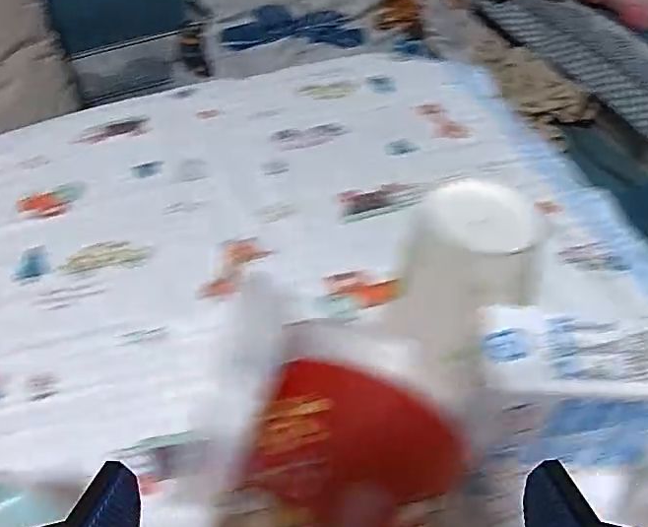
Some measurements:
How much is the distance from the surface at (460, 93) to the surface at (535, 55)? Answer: Roughly 70.2 cm.
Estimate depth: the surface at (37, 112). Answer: Roughly 93.0 cm.
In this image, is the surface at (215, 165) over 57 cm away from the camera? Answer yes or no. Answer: No.
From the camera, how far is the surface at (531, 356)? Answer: Roughly 21.4 cm.
